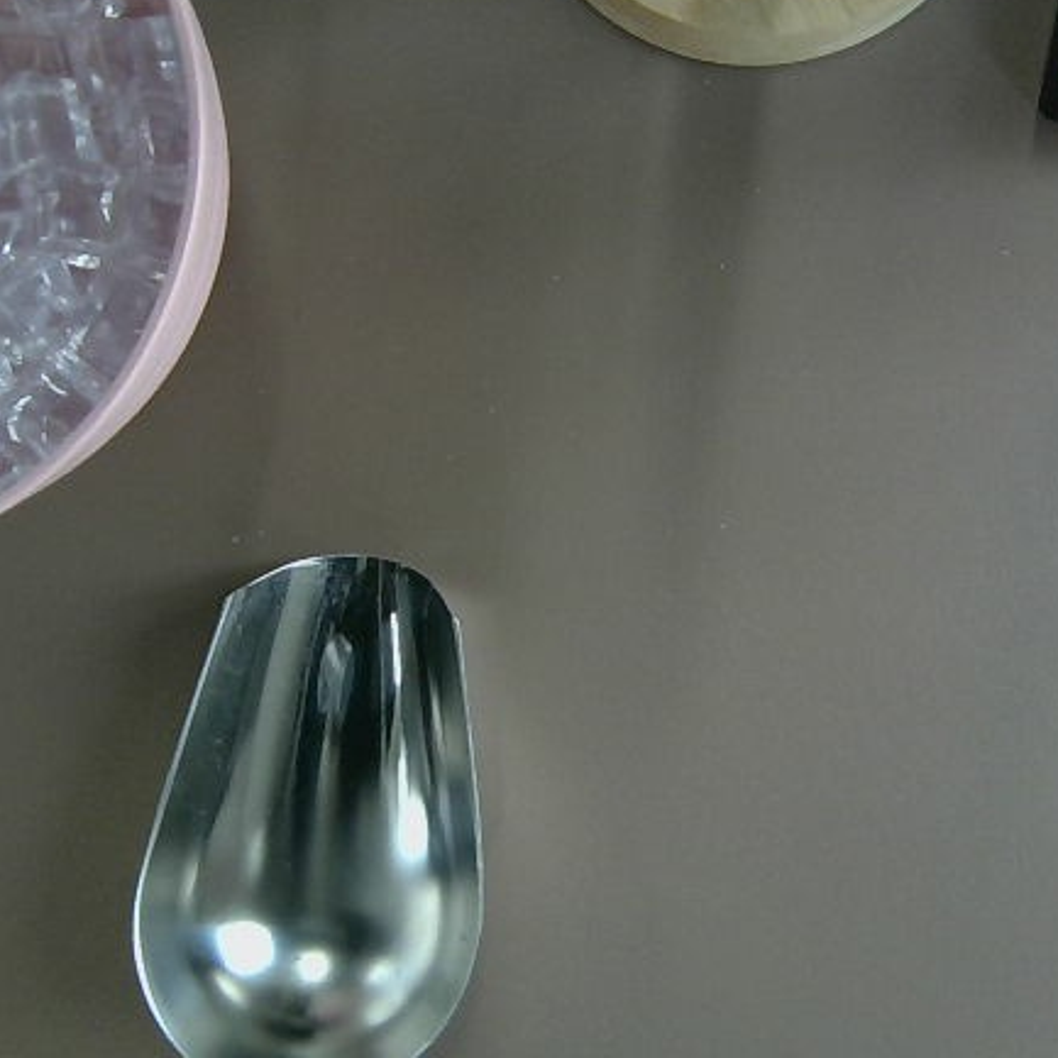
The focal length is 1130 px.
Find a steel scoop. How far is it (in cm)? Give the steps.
Position in the image: (309, 880)
Edges: (160, 807), (475, 807)
Size in the image = 475 - 160 = 315 px
True size ~ 9.0 cm
Depth = focal length * true size / size in the image = 1130 * 9.0 / 315 = 32.3 cm
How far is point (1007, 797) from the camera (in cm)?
35.0
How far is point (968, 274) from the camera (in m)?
0.345
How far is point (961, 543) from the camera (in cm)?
34.8
